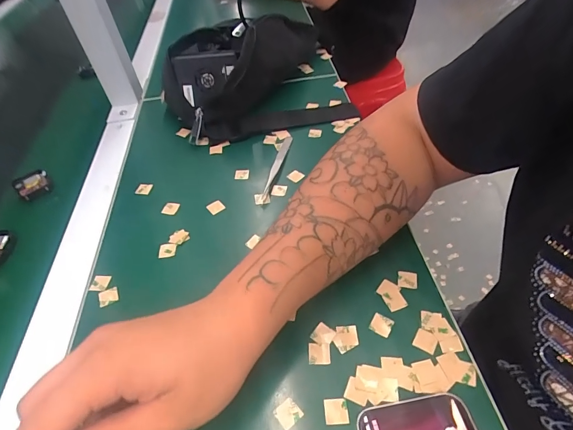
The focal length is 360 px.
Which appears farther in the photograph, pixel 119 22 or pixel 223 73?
pixel 119 22

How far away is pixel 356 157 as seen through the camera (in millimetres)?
292

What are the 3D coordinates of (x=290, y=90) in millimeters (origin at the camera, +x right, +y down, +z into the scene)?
(6, -196, 559)

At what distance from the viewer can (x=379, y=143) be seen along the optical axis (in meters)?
0.298

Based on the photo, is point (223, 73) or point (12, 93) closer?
point (223, 73)

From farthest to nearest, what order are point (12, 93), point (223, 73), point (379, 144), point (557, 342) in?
point (12, 93) → point (223, 73) → point (379, 144) → point (557, 342)

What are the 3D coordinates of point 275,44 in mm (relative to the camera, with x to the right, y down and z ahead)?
(-16, -244, 509)

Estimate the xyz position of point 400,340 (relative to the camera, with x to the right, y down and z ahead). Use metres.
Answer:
(0.085, 0.093, 0.265)

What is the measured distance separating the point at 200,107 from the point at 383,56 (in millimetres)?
858

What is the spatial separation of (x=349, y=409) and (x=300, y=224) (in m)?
0.129

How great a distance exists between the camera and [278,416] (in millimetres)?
236

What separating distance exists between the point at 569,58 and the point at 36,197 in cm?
50.4

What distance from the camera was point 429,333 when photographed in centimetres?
26.7

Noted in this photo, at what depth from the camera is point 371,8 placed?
92.7cm

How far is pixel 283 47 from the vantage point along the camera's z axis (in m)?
0.529

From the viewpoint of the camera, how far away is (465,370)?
0.247 meters

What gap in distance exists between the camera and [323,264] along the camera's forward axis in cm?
25.6

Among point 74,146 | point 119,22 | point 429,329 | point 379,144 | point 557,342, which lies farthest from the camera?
point 119,22

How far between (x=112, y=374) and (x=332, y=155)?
0.223 m

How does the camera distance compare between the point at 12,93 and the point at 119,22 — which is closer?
the point at 12,93

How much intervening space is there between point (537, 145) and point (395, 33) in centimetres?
98.6

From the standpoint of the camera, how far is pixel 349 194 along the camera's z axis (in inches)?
10.95

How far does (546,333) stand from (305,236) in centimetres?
16.4
